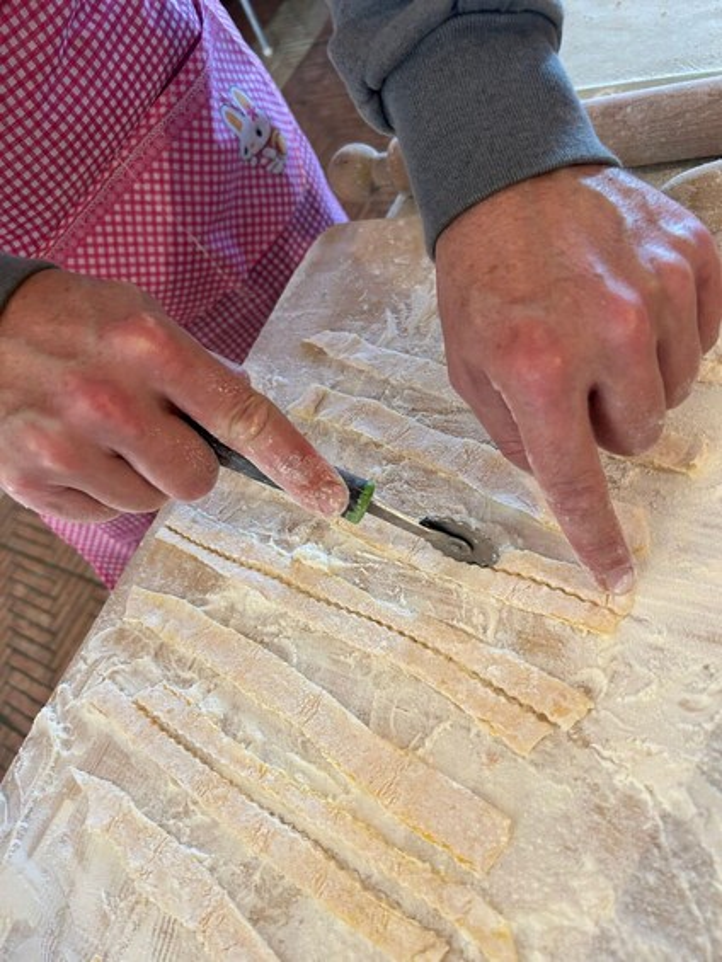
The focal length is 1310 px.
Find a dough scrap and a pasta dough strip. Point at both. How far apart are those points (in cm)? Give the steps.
Dough scrap: at (334, 732), depth ≈ 54.5 cm
Pasta dough strip: at (404, 624), depth ≈ 55.8 cm
Offset in the image plane ≈ 5.3 cm
Depth offset = 55.8 − 54.5 = 1.3 cm
Straight-line distance = √(offset in the image plane² + depth offset²) = √(5.3² + 1.3²) = 5.5 cm
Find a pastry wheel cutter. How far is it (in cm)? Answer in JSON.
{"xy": [366, 503], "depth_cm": 54.8}
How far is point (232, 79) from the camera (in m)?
0.70
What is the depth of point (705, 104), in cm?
61.4
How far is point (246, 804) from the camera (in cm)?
54.6
